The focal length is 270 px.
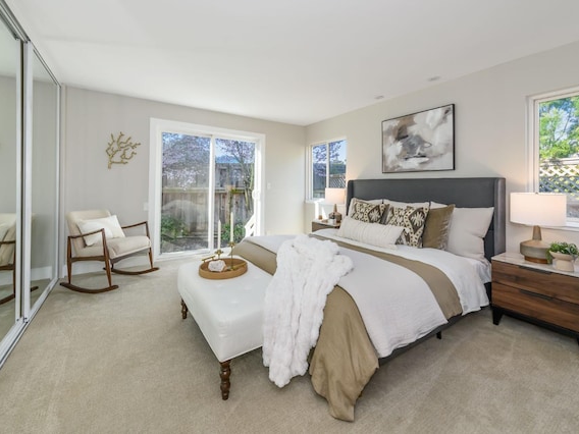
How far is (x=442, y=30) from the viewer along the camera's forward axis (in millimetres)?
2227

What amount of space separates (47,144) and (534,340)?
5105 mm

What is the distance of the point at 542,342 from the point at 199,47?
12.8 feet

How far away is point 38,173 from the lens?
2.76m

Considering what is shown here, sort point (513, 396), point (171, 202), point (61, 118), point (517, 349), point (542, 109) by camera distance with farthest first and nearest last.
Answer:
point (171, 202), point (61, 118), point (542, 109), point (517, 349), point (513, 396)

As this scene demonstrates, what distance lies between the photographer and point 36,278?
275 centimetres

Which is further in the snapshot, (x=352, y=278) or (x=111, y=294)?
(x=111, y=294)

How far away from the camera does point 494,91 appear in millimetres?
2828

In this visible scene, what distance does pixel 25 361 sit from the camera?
189 centimetres

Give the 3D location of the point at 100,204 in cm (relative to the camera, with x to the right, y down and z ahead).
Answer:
(-268, -18, 387)

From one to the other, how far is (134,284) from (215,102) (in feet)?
9.20

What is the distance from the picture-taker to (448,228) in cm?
269

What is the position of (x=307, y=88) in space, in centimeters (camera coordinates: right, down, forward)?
(24, -168, 353)

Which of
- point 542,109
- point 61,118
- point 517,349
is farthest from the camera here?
point 61,118

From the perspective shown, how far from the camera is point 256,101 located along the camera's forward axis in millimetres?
4050

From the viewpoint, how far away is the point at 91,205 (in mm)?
3817

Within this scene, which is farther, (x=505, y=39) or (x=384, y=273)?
(x=505, y=39)

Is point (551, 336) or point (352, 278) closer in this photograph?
point (352, 278)

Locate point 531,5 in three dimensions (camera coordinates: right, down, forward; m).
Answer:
(1.73, -1.51, 1.92)

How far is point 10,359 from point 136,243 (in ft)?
5.73

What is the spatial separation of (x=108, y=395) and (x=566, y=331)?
3154 millimetres

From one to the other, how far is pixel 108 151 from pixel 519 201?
4886mm

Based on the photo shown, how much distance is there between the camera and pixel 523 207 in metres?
2.28
